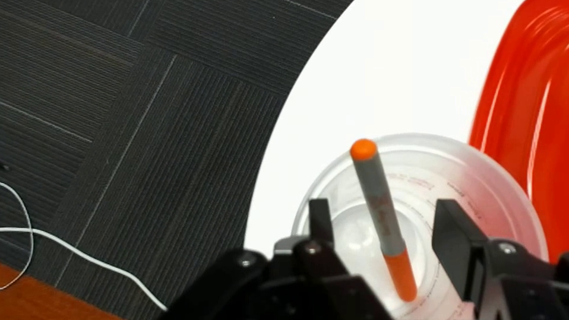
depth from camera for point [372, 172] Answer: Roughly 142 millimeters from the viewpoint.
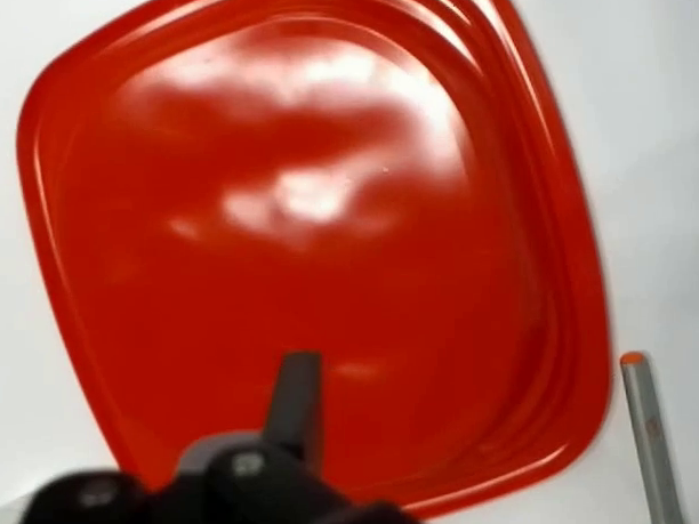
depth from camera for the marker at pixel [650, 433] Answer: Roughly 329 millimeters from the viewpoint.
